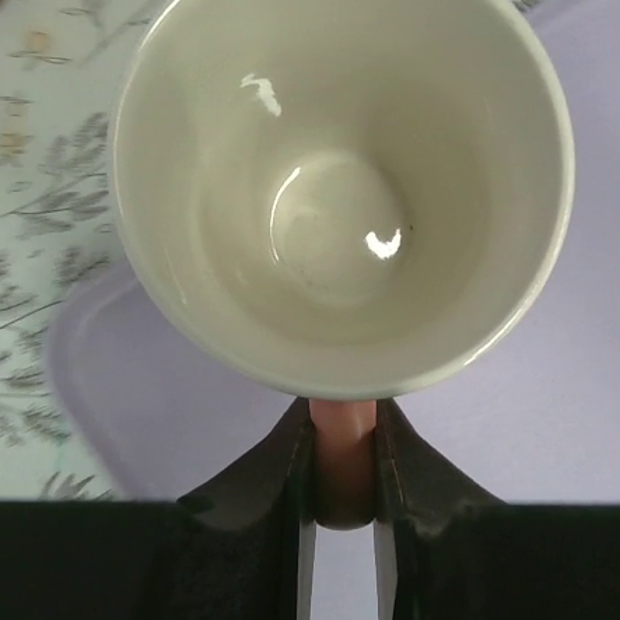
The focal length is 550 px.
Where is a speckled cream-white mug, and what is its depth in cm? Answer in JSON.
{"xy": [342, 168], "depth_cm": 13.6}
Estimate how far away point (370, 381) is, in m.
0.100
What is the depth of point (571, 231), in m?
0.230
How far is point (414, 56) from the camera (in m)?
0.109
